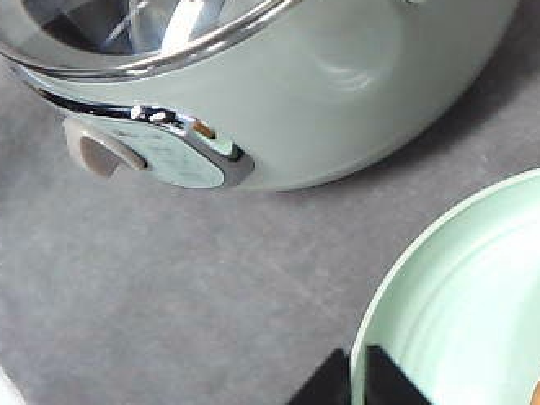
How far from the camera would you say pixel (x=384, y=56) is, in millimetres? 281
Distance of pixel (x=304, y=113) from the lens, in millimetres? 294
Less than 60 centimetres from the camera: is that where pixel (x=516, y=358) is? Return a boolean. True
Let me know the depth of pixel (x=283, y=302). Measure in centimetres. 36.7
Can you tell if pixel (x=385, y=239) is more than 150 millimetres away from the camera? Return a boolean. True
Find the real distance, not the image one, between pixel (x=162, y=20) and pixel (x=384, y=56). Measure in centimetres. 17.6
